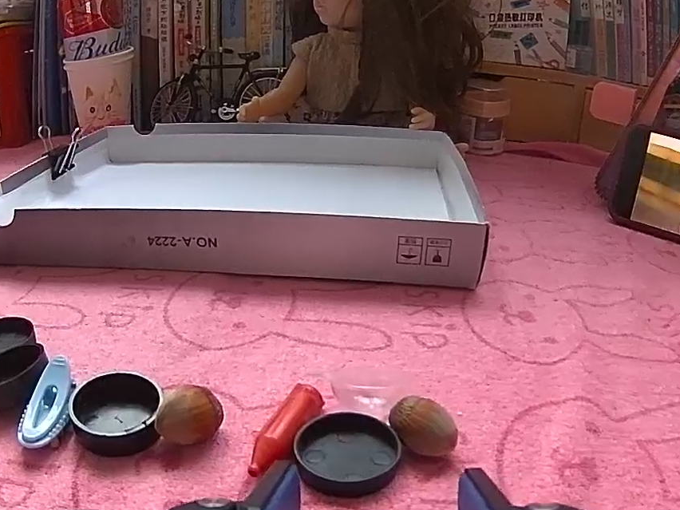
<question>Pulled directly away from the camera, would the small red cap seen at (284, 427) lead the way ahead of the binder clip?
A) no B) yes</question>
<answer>A</answer>
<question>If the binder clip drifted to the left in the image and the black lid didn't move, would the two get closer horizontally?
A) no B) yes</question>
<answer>A</answer>
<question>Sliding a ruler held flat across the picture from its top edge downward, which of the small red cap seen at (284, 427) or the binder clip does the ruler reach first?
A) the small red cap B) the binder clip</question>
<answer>B</answer>
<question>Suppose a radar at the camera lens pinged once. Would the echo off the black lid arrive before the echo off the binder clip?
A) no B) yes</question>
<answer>B</answer>
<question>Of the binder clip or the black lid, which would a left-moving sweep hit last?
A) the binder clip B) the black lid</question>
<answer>A</answer>
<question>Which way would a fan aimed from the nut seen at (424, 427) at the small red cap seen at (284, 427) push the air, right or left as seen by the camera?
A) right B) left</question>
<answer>B</answer>
